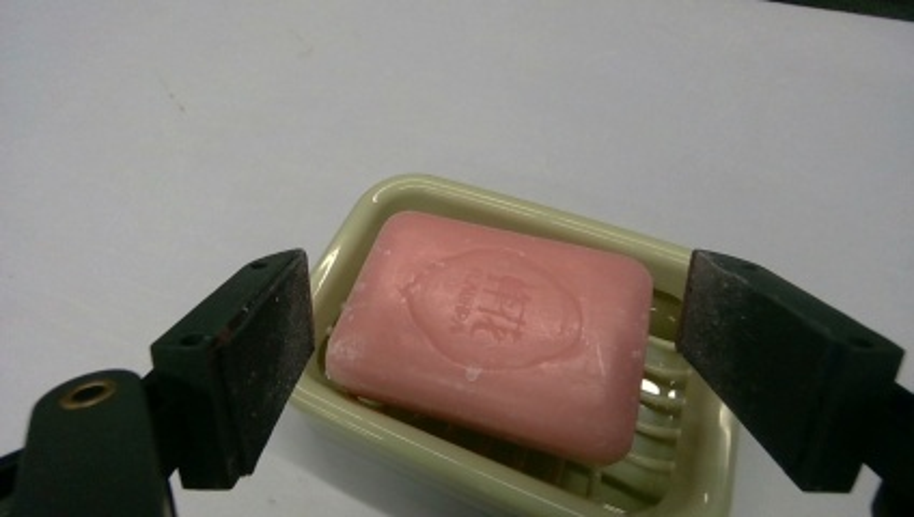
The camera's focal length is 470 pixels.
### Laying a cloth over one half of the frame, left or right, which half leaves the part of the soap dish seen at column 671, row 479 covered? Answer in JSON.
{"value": "right"}

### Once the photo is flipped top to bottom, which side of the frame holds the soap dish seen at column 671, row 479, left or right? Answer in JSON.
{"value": "right"}

